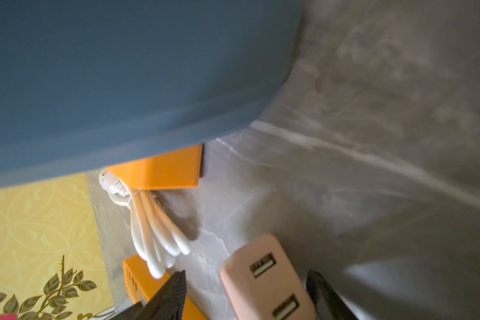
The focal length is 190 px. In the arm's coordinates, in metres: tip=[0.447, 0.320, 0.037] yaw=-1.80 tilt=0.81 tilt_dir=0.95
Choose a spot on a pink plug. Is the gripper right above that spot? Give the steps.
Pink plug: pixel (268, 290)
Where the gripper would land: (242, 282)
Gap right in the picture ≈ 0.017 m
Gap up in the picture ≈ 0.007 m (as if seen from straight overhead; perspective puts the point's pixel below the landing spot)
Picture right, in the arm's axes = (cos(yaw), sin(yaw)) = (cos(-1.80), sin(-1.80)) = (-0.227, -0.974)
Picture up, in the arm's axes = (-sin(yaw), cos(yaw)) = (0.974, -0.227)
Move = gap right × picture right + gap up × picture up = 0.017 × (-0.227, -0.974) + 0.007 × (0.974, -0.227) = (0.003, -0.018) m
Goal = tip + move = (0.447, 0.320) + (0.003, -0.018) = (0.450, 0.302) m
Distance to move = √(0.003² + (-0.018)²) = 0.018 m
Lined up (within 0.02 m)? 0.018 < 0.02, so yes
